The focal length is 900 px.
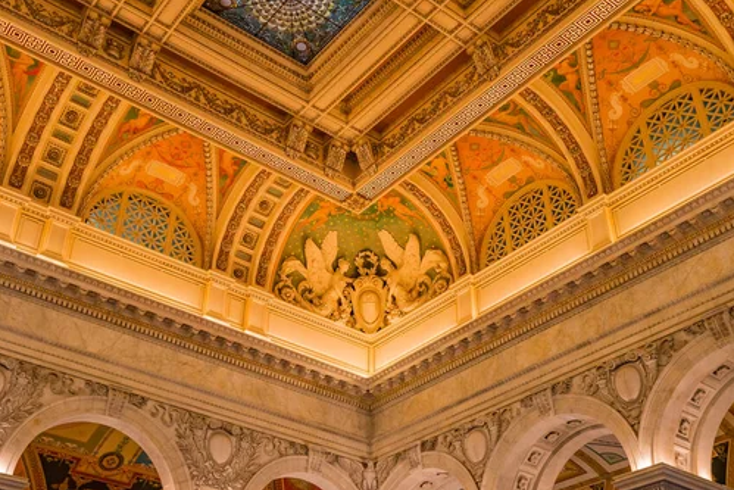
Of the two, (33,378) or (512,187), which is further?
(512,187)

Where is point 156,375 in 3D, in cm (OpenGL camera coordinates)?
(-292, -182, -1245)

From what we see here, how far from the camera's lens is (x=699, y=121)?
1187 centimetres

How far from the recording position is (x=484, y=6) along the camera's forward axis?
432 inches

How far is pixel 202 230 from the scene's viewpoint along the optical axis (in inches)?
569

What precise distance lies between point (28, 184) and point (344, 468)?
632 cm

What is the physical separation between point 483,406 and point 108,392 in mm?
5162

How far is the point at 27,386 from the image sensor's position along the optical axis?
441 inches

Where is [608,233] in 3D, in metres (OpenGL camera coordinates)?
(3.24, 0.16, -12.20)

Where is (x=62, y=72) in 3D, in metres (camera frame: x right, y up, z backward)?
(-4.21, 2.38, -12.41)

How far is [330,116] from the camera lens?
1281 cm

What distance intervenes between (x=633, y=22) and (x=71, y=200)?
26.7ft

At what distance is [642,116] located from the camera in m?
12.6

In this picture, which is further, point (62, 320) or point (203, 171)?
point (203, 171)

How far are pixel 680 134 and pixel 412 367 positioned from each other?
5110 millimetres

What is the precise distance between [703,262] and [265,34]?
6230 mm

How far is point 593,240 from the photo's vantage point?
12.4m

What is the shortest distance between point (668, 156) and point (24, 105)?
29.2ft

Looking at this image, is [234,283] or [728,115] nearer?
[728,115]

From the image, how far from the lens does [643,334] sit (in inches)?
434

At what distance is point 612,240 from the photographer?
12106 mm
